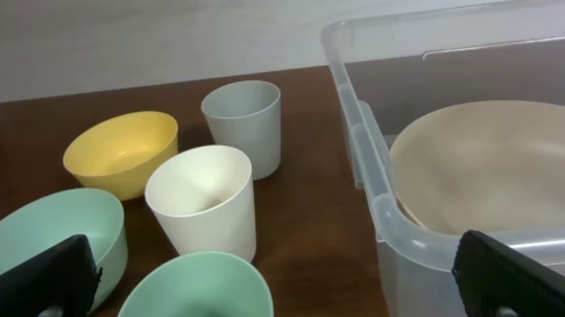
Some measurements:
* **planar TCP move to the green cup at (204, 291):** Left by 0.04 meters, down by 0.11 meters.
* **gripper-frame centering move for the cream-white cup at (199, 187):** Left by 0.07 meters, down by 0.11 meters.
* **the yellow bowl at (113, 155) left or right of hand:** Left.
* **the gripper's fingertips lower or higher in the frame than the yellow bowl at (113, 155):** Lower.
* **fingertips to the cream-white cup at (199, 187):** 0.22 meters.
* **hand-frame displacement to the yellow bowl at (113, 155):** Left by 0.20 meters, down by 0.16 meters, forward by 0.31 meters.
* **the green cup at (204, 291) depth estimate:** 0.21 meters.
